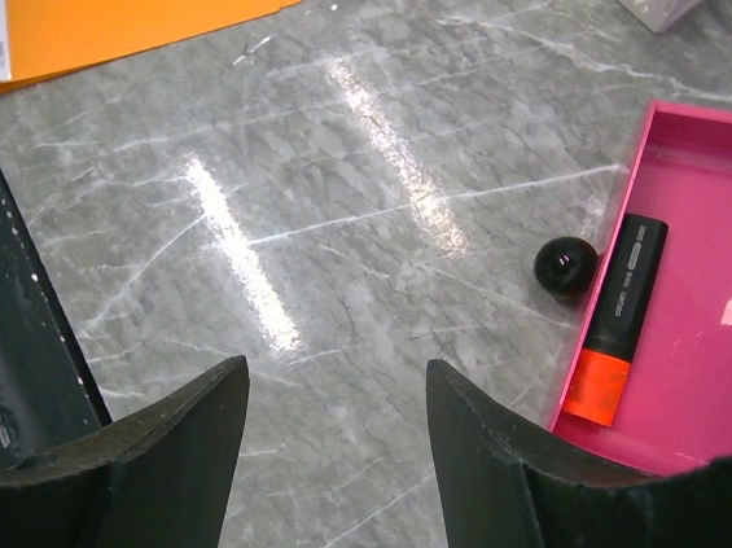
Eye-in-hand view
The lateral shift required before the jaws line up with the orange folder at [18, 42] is 23.6cm to the left.
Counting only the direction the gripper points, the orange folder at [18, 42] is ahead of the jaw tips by 29.5cm.
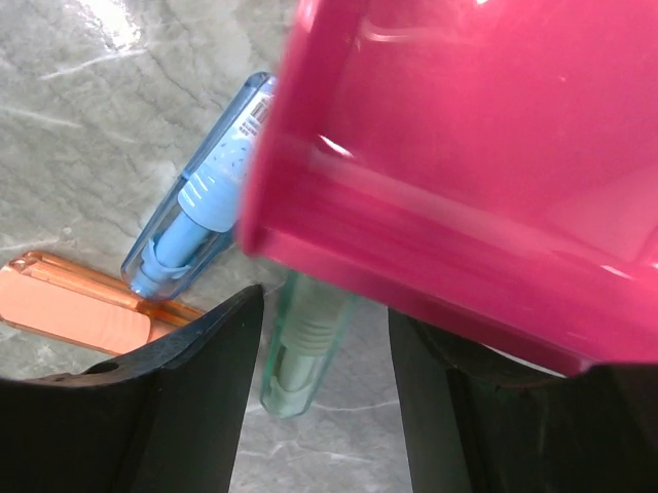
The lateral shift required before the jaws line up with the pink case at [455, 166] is 4.3cm to the right.
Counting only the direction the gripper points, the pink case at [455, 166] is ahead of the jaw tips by 1.9cm.
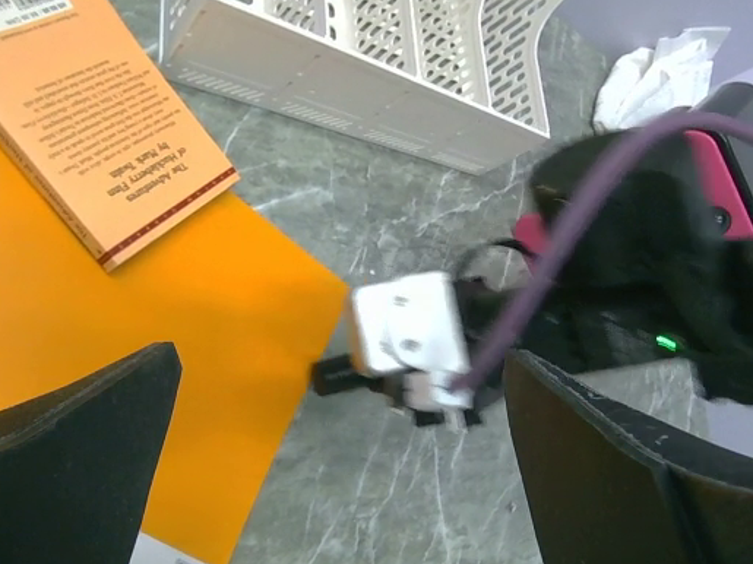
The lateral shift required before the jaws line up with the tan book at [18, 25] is 18.8cm to the left.
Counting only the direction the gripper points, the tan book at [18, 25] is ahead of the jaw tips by 23.1cm.
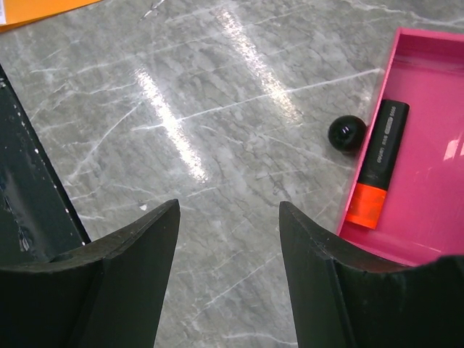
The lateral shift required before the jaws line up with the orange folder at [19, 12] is 25.3cm to the left.
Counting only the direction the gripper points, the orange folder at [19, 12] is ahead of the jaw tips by 27.4cm.
